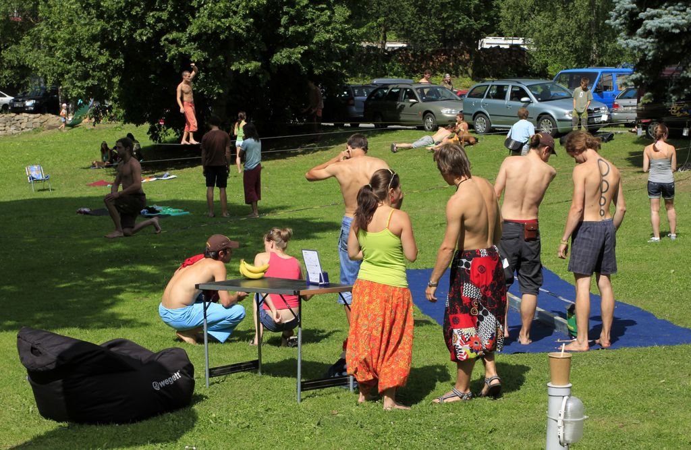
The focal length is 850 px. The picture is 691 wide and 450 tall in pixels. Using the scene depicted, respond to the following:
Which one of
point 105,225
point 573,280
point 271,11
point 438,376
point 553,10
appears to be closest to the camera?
point 438,376

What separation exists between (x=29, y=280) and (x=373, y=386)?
264 inches

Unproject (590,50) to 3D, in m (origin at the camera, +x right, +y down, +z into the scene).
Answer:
(12.33, -8.75, 42.69)

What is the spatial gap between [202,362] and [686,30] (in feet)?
44.3

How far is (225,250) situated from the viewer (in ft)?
26.2

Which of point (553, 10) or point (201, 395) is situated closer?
point (201, 395)

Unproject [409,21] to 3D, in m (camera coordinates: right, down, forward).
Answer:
(3.95, -12.57, 52.53)

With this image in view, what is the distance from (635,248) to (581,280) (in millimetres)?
5199

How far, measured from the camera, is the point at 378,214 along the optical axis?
5934 millimetres

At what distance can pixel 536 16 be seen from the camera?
48.5 meters

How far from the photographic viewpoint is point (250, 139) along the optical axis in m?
15.7

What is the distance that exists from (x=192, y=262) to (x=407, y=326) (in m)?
3.01

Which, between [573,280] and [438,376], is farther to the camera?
[573,280]

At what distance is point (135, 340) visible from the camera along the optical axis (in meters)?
8.27

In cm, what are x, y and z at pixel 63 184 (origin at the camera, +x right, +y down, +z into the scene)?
(-763, -110, 2300)

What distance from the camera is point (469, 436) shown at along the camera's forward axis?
5375 mm

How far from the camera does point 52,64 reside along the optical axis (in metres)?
27.6

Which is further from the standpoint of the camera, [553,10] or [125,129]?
[553,10]

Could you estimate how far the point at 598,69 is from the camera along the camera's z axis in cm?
2558

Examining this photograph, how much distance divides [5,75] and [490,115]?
1398 inches

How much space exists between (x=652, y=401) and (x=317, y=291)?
2.46 m

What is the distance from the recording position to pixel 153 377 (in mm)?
5898

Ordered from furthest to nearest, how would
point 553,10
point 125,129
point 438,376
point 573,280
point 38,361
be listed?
point 553,10 → point 125,129 → point 573,280 → point 438,376 → point 38,361
